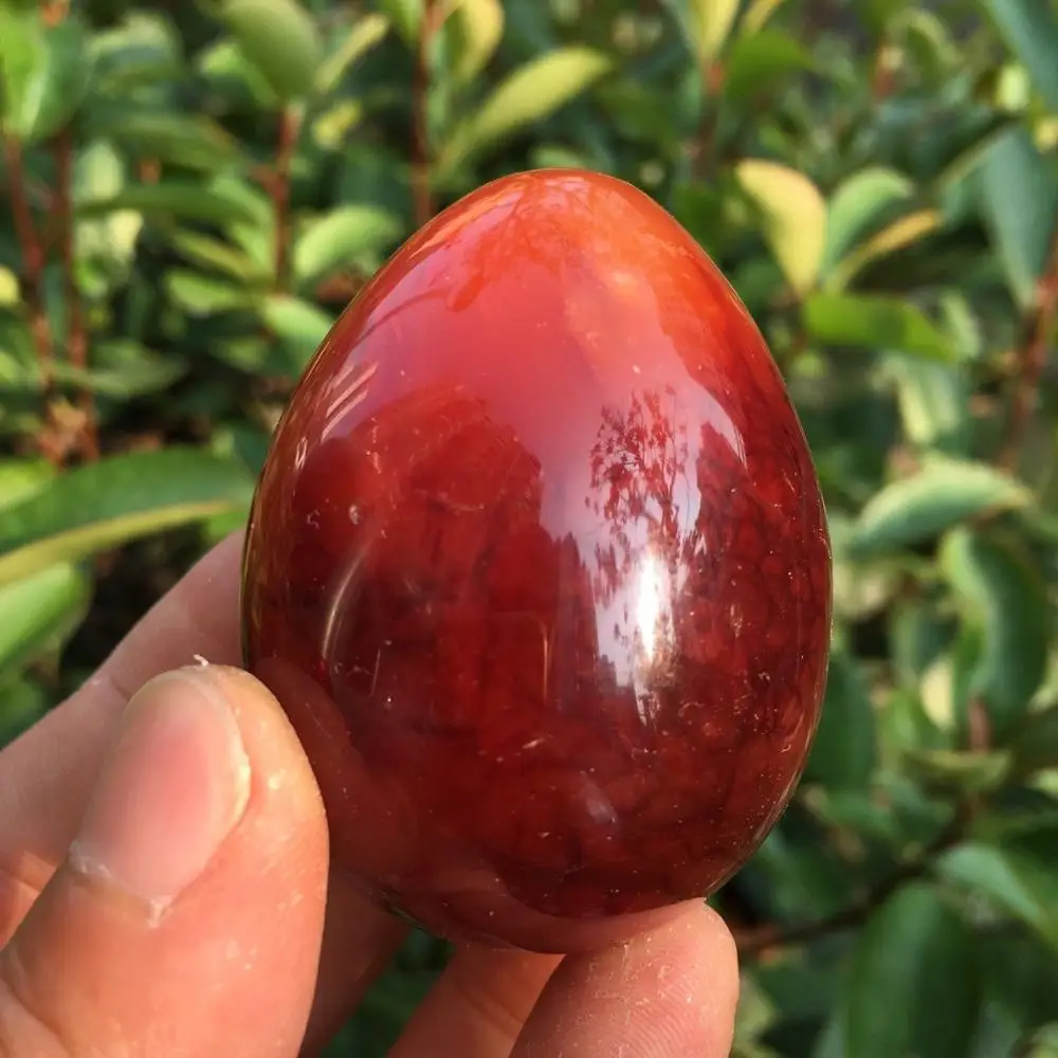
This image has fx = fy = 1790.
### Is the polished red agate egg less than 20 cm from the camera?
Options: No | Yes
Yes

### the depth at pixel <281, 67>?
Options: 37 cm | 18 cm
18 cm

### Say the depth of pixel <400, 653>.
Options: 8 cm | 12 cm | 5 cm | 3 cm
12 cm

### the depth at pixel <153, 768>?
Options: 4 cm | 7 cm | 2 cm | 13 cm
13 cm

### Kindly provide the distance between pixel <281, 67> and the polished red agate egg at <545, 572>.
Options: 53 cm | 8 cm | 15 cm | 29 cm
8 cm

